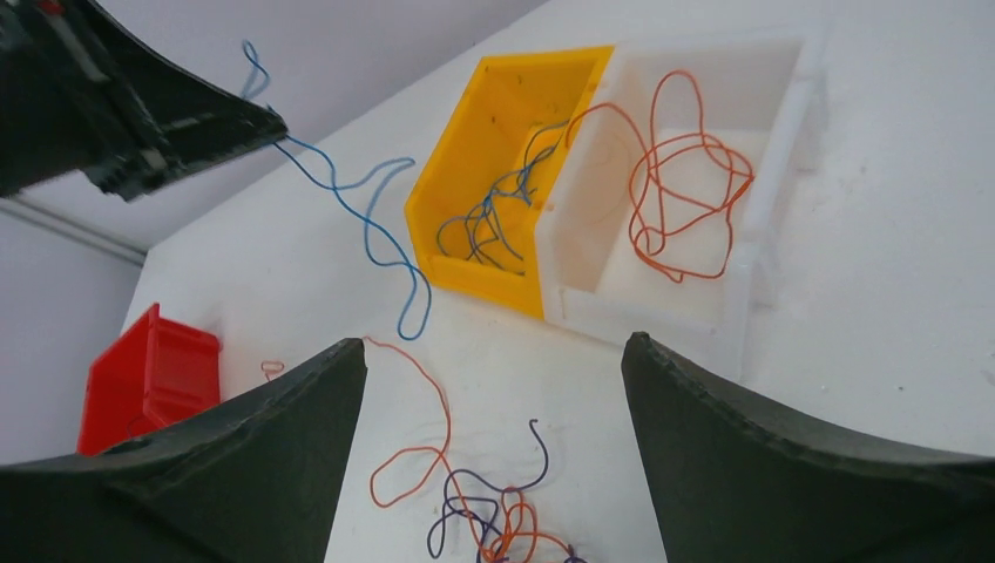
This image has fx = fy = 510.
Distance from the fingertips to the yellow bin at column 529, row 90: 30.2 centimetres.
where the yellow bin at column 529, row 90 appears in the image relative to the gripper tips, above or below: Above.
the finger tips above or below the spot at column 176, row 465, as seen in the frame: Above.
